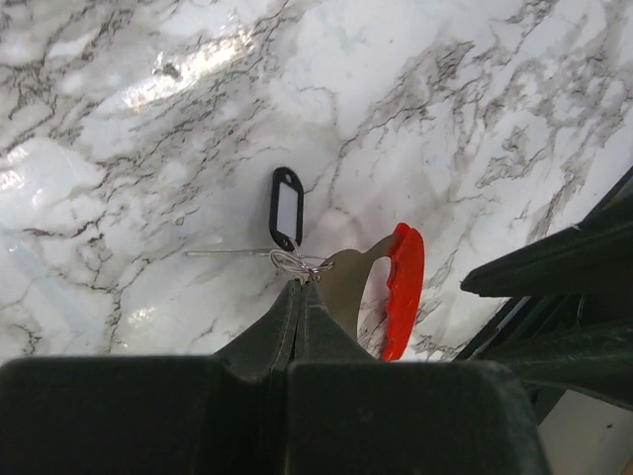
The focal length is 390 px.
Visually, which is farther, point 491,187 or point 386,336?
point 491,187

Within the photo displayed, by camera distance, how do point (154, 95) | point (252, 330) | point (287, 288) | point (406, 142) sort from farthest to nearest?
point (406, 142)
point (154, 95)
point (287, 288)
point (252, 330)

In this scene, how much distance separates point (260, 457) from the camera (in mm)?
60

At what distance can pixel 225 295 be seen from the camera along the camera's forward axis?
0.683 ft

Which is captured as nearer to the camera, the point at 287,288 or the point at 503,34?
the point at 287,288

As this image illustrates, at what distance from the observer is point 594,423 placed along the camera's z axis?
469mm

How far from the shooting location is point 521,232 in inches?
13.18

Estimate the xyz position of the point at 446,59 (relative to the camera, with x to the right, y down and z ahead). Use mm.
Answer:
(86, -123, 260)

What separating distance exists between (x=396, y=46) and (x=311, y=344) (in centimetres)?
21.5

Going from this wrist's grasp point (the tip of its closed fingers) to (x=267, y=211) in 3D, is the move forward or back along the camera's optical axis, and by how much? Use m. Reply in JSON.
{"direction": "forward", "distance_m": 0.063}

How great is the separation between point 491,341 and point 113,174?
318 millimetres

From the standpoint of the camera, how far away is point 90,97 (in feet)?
0.537

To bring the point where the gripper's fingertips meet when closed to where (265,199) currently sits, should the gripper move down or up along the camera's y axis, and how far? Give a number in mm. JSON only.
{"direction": "up", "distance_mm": 42}

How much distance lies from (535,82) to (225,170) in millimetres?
268

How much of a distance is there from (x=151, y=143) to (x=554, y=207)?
34.3cm

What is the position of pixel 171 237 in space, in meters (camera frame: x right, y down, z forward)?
(-0.072, -0.002, 0.189)

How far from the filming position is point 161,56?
6.87 inches

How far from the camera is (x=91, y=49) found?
161 millimetres

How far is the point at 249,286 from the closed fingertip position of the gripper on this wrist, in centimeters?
7.3

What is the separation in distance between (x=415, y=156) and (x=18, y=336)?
0.779 feet

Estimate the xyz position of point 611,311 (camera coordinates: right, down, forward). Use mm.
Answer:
(271, 64, 355)

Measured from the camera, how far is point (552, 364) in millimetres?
104

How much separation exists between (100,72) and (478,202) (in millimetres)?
259

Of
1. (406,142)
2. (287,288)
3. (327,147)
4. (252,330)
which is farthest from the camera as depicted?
(406,142)

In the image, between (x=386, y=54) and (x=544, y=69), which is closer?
(x=386, y=54)

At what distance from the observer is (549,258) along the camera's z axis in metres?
0.116

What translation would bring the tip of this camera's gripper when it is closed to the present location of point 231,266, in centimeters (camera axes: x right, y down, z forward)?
(-4.0, -0.6, 5.8)
